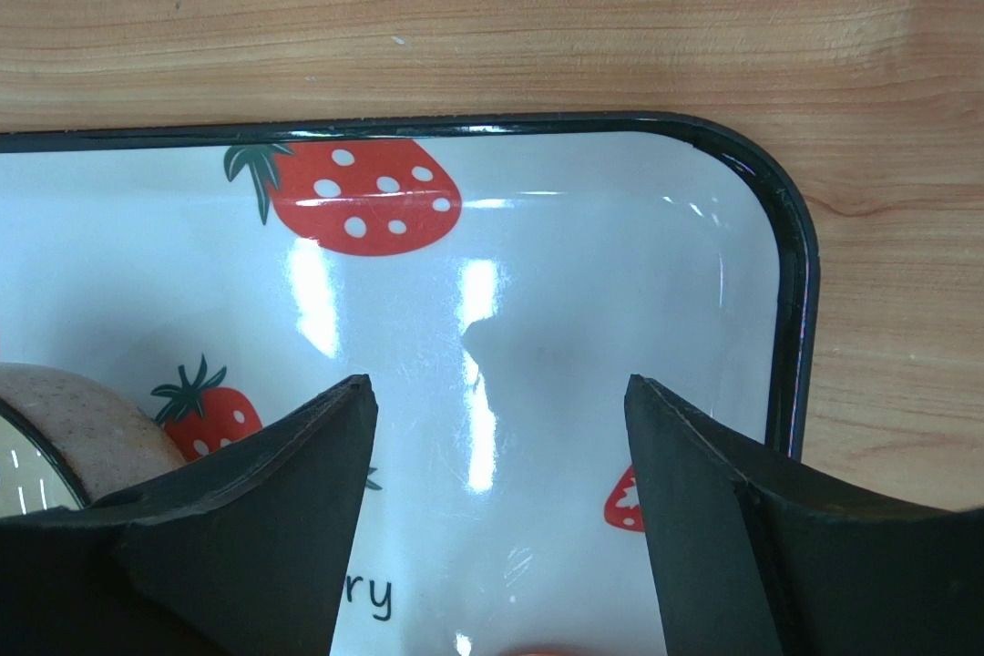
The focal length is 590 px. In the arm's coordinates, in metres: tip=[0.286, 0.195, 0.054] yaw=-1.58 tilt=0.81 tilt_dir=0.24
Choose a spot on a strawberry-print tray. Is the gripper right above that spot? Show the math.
Strawberry-print tray: pixel (501, 261)
Going straight down, the gripper lands at: (528, 368)
Offset right in the image ~ -0.007 m
Offset up in the image ~ 0.034 m
Image right, in the arm's axes = (cos(yaw), sin(yaw)) = (cos(-1.58), sin(-1.58)) = (-0.009, -1.000)
Image up, in the arm's axes = (-sin(yaw), cos(yaw)) = (1.000, -0.009)
Move = offset right * image right + offset up * image up = -0.007 * (-0.009, -1.000) + 0.034 * (1.000, -0.009) = (0.034, 0.007) m
New position = tip + move = (0.286, 0.195) + (0.034, 0.007) = (0.320, 0.202) m
Length of the move = sqrt(0.034**2 + 0.007**2) = 0.035 m
Lined up (within 0.02 m)? 0.035 >= 0.02, so no
